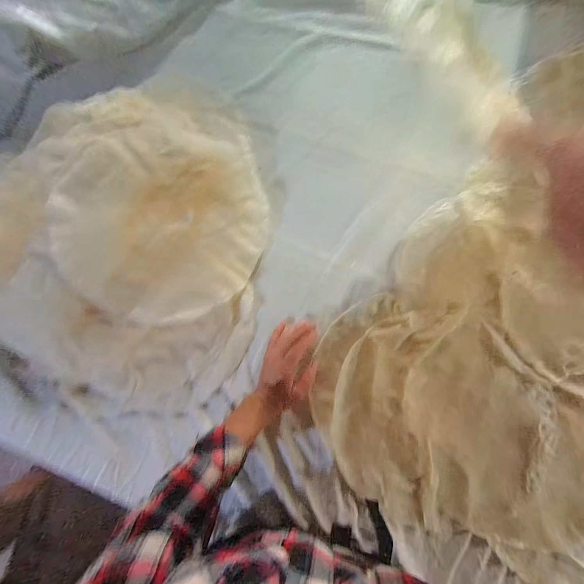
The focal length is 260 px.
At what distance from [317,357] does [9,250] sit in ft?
1.99

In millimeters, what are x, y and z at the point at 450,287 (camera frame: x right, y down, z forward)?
(265, -8, 433)

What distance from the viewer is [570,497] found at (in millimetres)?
375

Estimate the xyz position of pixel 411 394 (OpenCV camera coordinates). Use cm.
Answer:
(19.2, 16.5, 41.5)

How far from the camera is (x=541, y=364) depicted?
0.40m

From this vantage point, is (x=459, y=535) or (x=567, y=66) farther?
(x=567, y=66)

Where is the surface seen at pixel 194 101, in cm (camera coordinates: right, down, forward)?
(-19.0, -37.1, 50.3)

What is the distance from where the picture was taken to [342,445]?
0.41 metres

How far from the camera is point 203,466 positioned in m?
0.33

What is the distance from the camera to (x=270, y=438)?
42.3cm

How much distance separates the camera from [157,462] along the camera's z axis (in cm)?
43.6

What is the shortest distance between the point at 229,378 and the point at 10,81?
79.4 cm

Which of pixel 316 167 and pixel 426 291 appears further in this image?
pixel 316 167

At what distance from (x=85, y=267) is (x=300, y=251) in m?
0.35

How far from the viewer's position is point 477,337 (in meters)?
0.42

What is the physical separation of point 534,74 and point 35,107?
1.00 m

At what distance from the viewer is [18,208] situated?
51.9 cm

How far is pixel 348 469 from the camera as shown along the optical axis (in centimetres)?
40.6

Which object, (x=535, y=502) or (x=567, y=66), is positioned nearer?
(x=535, y=502)

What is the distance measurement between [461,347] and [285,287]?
0.31m

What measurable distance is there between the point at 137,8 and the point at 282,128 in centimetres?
35.5
